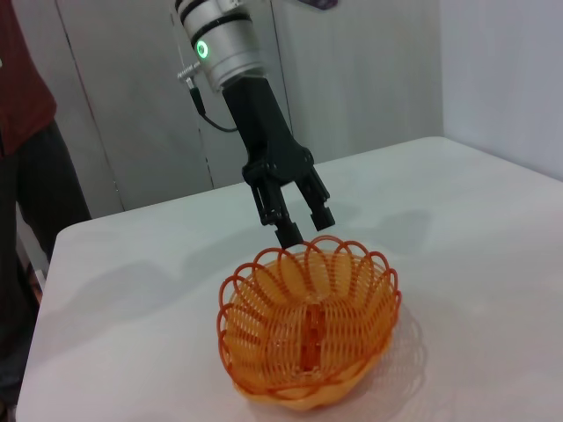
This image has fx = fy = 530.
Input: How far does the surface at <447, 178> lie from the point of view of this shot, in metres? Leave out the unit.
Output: 0.728
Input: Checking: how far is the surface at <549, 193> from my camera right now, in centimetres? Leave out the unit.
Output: 64.3
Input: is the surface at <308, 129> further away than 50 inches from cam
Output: Yes
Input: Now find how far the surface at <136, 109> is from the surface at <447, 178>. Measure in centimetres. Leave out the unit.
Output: 163.0
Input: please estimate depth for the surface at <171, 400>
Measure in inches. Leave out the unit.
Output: 15.8
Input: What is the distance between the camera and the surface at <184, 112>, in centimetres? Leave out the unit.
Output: 211.1
